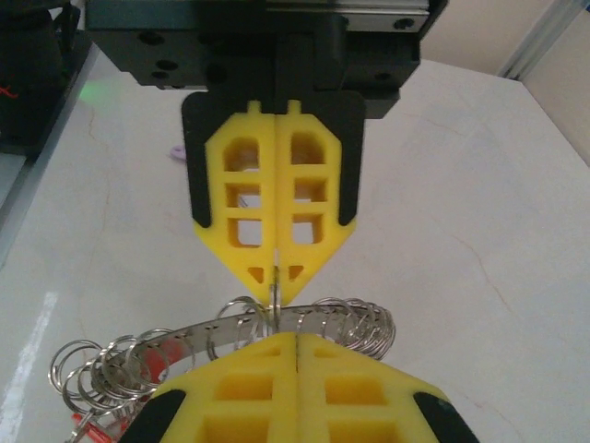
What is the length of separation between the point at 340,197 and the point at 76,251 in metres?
0.237

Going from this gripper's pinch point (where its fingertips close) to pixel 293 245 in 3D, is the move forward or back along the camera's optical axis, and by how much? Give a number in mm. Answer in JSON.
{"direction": "forward", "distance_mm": 21}

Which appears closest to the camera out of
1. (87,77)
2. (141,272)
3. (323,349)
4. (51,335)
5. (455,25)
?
(323,349)

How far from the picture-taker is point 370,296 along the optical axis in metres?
0.309

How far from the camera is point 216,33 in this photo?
99 millimetres

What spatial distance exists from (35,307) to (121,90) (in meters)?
0.246

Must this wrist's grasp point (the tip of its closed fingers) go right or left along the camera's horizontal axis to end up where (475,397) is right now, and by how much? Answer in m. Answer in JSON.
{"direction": "right", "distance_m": 0.140}

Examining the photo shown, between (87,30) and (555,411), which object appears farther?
(555,411)

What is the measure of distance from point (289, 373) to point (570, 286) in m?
0.429

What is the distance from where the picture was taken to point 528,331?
330 mm

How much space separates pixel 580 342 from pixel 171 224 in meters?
0.390

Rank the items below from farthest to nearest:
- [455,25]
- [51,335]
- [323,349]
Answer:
[455,25] > [51,335] > [323,349]

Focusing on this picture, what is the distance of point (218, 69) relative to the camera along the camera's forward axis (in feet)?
0.355

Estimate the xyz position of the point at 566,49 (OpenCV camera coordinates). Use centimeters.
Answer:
(49.1, -30.9, 64.6)

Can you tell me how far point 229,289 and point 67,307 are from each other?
11.0 cm

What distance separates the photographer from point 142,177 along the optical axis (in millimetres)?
324

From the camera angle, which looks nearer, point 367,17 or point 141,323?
point 367,17

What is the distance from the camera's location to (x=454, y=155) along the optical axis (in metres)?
0.472

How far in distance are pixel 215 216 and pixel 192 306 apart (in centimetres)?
17.4

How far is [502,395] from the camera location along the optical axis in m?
0.285

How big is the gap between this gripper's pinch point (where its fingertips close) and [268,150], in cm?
5.7

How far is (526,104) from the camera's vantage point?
63.1cm

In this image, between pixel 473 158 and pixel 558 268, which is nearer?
pixel 558 268

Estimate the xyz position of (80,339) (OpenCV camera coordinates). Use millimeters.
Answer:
(-139, 77, 235)

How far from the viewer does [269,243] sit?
0.374ft

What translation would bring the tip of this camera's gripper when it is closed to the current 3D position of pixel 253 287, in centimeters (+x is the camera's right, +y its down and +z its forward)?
(-1.4, -1.2, 2.4)

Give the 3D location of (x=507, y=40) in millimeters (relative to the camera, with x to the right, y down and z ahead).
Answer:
(413, -349, 691)
